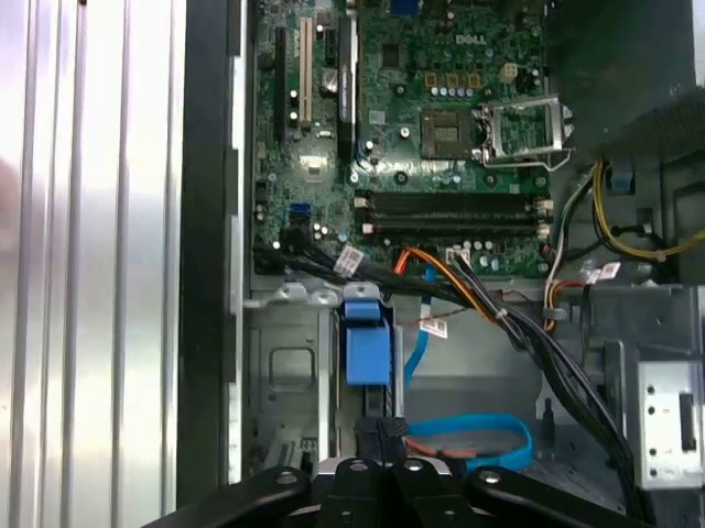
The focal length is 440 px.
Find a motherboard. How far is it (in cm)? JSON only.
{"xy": [404, 118], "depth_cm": 36.3}
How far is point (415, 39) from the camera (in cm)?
36.8
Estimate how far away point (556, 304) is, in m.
0.344
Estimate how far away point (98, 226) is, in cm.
36.5
